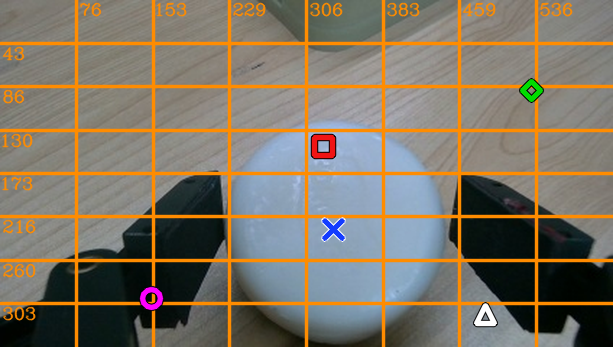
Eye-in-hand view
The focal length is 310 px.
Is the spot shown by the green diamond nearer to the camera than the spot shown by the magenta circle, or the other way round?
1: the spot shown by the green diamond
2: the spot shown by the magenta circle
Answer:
2: the spot shown by the magenta circle
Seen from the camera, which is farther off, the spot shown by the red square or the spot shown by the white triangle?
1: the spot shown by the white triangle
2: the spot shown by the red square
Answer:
1: the spot shown by the white triangle
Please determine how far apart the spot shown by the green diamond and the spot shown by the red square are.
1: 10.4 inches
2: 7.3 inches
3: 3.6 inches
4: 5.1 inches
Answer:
4: 5.1 inches
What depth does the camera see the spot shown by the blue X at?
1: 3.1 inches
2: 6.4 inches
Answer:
1: 3.1 inches
